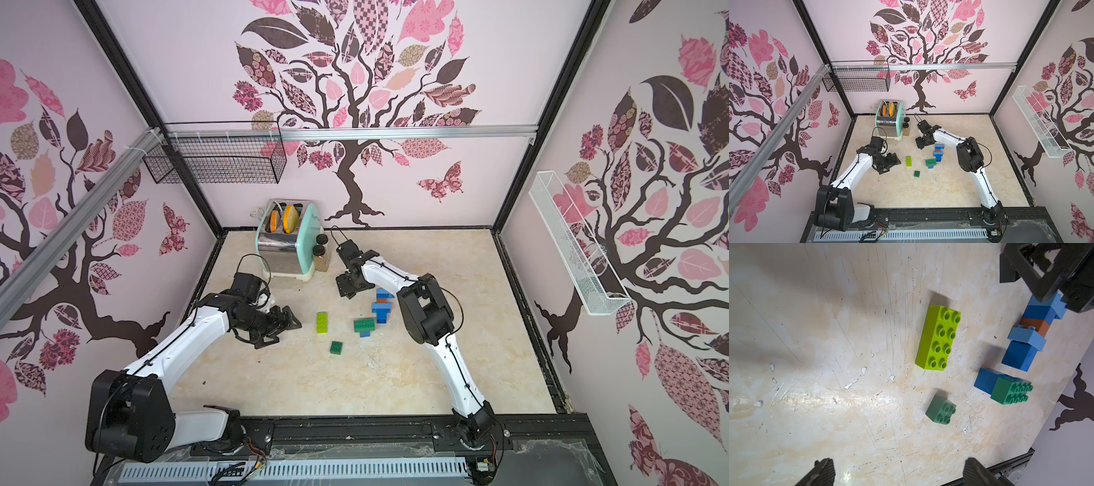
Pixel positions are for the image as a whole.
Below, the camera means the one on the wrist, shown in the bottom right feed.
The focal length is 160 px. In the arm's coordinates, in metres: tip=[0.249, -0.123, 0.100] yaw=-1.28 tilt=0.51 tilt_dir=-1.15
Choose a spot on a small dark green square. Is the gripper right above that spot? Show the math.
Small dark green square: at (940, 409)
Going straight down, the gripper lands at: (855, 398)
Error right in the picture: about 0.109 m
Error up in the picture: about -0.038 m
Picture right, in the arm's axes = (cos(yaw), sin(yaw)) = (cos(-1.28), sin(-1.28)) = (0.287, -0.958)
Picture up, in the arm's axes = (-sin(yaw), cos(yaw)) = (0.958, 0.287)
Move = error right * picture right + error up * picture up = 0.109 * (0.287, -0.958) + (-0.038) * (0.958, 0.287) = (-0.005, -0.115) m
Goal = tip + move = (0.249, -0.123) + (-0.005, -0.115) = (0.244, -0.238) m
Distance to move = sqrt((-0.005)^2 + (-0.115)^2) = 0.115 m
Lined up (within 0.02 m)? 0.115 >= 0.02, so no
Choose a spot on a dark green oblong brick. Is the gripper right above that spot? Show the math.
Dark green oblong brick: at (1012, 390)
Going straight down, the gripper lands at: (855, 398)
Error right in the picture: about 0.192 m
Error up in the picture: about -0.011 m, ignoring height (the point only appears above the landing spot because of the viewpoint)
Picture right, in the arm's axes = (cos(yaw), sin(yaw)) = (cos(-1.28), sin(-1.28)) = (0.287, -0.958)
Picture up, in the arm's axes = (-sin(yaw), cos(yaw)) = (0.958, 0.287)
Move = error right * picture right + error up * picture up = 0.192 * (0.287, -0.958) + (-0.011) * (0.958, 0.287) = (0.045, -0.187) m
Goal = tip + move = (0.249, -0.123) + (0.045, -0.187) = (0.294, -0.310) m
Distance to move = sqrt(0.045^2 + (-0.187)^2) = 0.192 m
Lined up (within 0.02 m)? 0.192 >= 0.02, so no
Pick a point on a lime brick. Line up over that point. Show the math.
Lime brick: at (938, 338)
Going straight down, the gripper lands at: (855, 398)
Error right in the picture: about 0.089 m
Error up in the picture: about 0.055 m
Picture right, in the arm's axes = (cos(yaw), sin(yaw)) = (cos(-1.28), sin(-1.28)) = (0.287, -0.958)
Picture up, in the arm's axes = (-sin(yaw), cos(yaw)) = (0.958, 0.287)
Move = error right * picture right + error up * picture up = 0.089 * (0.287, -0.958) + 0.055 * (0.958, 0.287) = (0.078, -0.069) m
Goal = tip + move = (0.249, -0.123) + (0.078, -0.069) = (0.327, -0.192) m
Distance to move = sqrt(0.078^2 + (-0.069)^2) = 0.104 m
Lined up already (within 0.02 m)? 0.104 >= 0.02, so no
